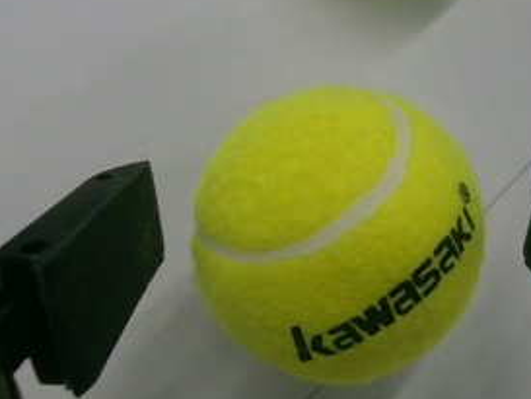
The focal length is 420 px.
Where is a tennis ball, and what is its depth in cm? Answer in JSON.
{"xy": [339, 244], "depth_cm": 7.1}
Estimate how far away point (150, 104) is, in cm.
14.3
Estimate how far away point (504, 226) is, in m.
0.142
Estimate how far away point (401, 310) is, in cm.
7.4
